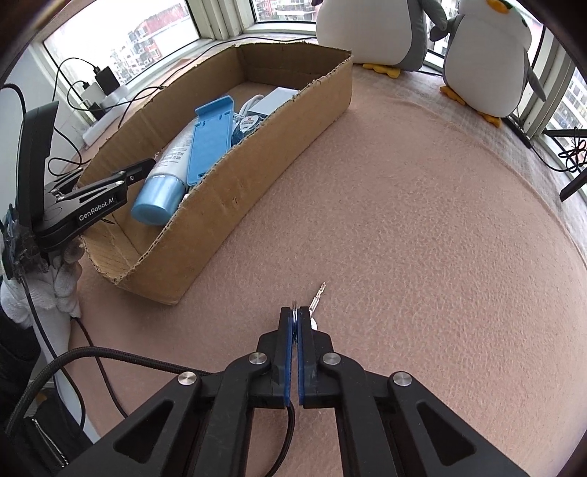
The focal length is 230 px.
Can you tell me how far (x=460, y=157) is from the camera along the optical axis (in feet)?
0.543

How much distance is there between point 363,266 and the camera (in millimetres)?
144

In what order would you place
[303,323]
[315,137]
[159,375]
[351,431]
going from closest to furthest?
[351,431] < [303,323] < [159,375] < [315,137]

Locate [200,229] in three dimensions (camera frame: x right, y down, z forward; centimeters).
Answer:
(-5.4, -1.5, 12.2)

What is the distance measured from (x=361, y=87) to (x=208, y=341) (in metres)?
0.307

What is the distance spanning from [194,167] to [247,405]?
15.7 cm

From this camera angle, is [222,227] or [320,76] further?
[320,76]

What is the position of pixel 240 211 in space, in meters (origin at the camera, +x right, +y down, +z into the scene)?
(-0.037, -0.030, 0.150)

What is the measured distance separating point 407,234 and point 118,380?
267 millimetres

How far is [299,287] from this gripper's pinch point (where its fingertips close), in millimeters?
22

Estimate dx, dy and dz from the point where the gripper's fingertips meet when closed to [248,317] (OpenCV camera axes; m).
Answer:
(-0.031, 0.004, 0.012)

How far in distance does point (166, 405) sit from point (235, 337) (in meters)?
0.085

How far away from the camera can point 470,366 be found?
11.0cm

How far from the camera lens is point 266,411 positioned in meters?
0.119

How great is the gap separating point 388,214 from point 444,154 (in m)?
0.102

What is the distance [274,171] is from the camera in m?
0.157

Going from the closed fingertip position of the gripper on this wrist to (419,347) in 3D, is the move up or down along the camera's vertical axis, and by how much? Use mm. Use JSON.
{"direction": "down", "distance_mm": 23}

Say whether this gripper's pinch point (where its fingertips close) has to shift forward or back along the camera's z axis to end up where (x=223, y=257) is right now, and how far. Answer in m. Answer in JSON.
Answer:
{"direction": "forward", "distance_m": 0.028}

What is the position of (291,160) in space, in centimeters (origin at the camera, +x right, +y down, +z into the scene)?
(-0.3, -7.5, 16.9)

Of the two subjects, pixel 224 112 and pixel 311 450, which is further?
pixel 224 112

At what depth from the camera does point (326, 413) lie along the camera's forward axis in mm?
115

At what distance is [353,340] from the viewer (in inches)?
5.09

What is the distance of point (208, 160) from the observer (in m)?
0.147

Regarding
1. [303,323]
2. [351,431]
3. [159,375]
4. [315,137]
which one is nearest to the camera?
[351,431]

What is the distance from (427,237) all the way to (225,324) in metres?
0.155

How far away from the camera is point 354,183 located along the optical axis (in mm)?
166

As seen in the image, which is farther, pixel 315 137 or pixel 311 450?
pixel 315 137
